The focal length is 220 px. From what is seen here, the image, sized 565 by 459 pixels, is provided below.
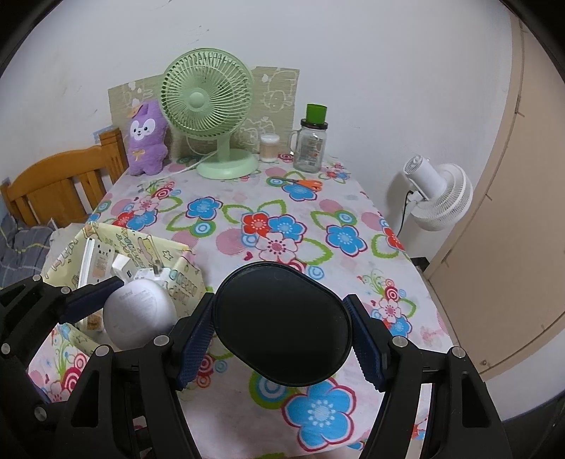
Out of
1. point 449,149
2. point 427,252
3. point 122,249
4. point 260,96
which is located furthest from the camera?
point 427,252

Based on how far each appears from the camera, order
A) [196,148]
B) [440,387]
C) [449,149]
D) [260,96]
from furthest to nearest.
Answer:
1. [449,149]
2. [196,148]
3. [260,96]
4. [440,387]

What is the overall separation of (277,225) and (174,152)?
1.548 feet

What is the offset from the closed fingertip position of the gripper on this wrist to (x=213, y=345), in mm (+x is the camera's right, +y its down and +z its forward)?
(-86, 92, 111)

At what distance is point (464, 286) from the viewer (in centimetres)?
94.9

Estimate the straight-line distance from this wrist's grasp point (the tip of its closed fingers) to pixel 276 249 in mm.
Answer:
238

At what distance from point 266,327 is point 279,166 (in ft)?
1.83

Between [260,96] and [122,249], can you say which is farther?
[260,96]

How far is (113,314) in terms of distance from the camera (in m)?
0.10

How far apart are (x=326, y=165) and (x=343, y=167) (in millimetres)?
57

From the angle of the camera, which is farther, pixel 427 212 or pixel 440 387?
pixel 427 212

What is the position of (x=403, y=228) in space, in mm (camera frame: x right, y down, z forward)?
(660, -73, 1035)

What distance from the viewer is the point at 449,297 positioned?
1.07 meters

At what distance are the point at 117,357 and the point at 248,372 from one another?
0.630ft

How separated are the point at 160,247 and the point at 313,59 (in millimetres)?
640

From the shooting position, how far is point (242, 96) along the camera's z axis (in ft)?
1.19

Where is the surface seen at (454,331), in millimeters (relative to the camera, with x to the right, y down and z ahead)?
(1130, 580, 987)

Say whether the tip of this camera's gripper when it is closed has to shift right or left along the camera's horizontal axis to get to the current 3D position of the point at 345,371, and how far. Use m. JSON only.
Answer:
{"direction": "right", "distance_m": 0.078}

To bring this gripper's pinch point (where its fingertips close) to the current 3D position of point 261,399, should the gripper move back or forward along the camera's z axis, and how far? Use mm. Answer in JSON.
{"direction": "forward", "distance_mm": 68}

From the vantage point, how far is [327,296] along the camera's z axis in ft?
0.36

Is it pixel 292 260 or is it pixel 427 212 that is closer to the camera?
pixel 292 260

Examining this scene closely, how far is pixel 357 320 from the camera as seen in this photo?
0.09 m

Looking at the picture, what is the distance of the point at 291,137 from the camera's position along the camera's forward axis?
25.35 inches

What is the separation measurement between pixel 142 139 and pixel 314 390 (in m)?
0.67

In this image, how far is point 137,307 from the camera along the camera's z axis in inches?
4.38

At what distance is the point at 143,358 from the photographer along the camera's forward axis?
0.06 meters

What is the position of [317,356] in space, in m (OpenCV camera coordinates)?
(0.017, 0.054, 0.091)
